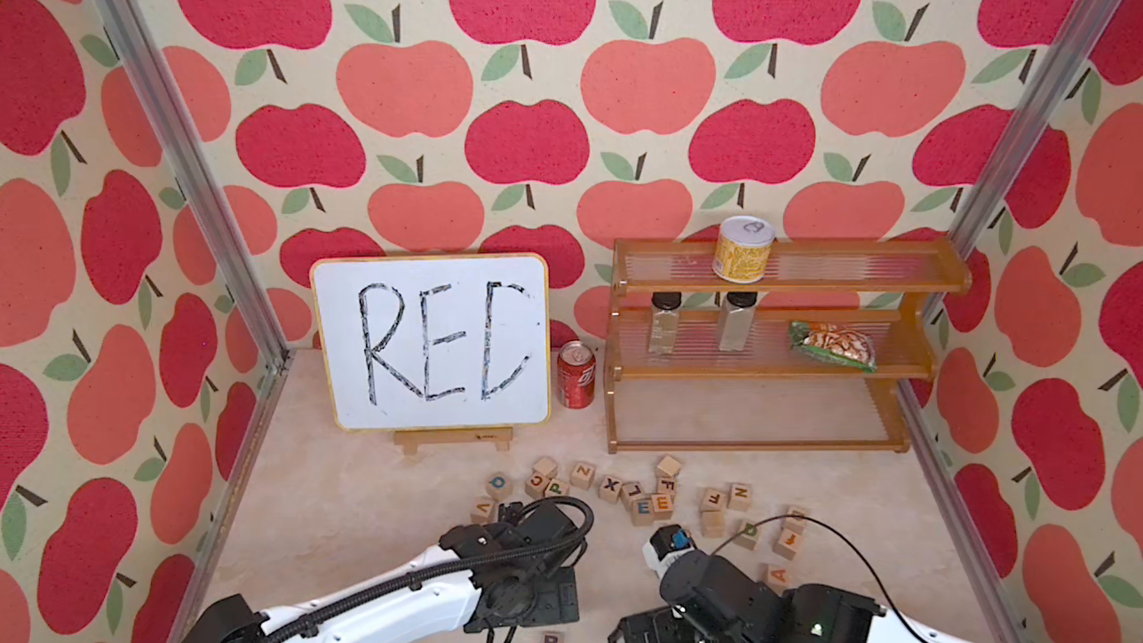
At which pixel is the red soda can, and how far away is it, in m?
(576, 364), 1.069 m
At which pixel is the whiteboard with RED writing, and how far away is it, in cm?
(418, 342), 99.2 cm
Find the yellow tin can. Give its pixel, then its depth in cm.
(740, 258), 88.3 cm
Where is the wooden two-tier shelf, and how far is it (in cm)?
(817, 354), 96.5 cm
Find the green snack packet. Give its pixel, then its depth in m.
(848, 346), 0.952 m
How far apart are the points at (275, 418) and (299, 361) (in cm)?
14.8
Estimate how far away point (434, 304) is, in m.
0.966
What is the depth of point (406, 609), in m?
0.518
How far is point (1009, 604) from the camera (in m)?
0.966
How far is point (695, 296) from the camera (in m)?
1.183
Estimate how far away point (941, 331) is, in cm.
113.6
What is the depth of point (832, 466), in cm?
106.6
